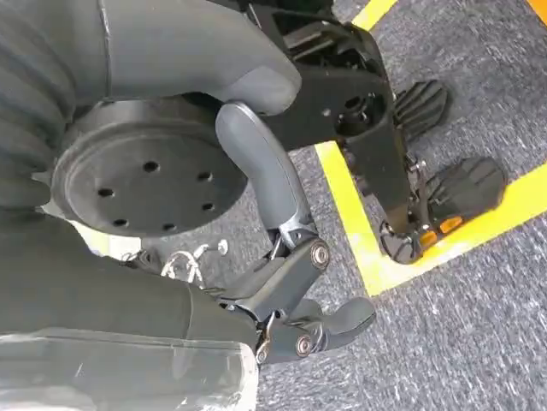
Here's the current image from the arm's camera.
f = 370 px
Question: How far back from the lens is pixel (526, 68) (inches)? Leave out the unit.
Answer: 21

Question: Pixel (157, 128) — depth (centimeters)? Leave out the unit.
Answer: 20

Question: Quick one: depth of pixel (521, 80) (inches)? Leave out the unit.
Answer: 21

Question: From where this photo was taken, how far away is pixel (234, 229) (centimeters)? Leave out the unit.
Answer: 106

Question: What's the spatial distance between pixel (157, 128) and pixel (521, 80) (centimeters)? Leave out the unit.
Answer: 59

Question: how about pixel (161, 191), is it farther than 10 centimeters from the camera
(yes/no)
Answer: yes

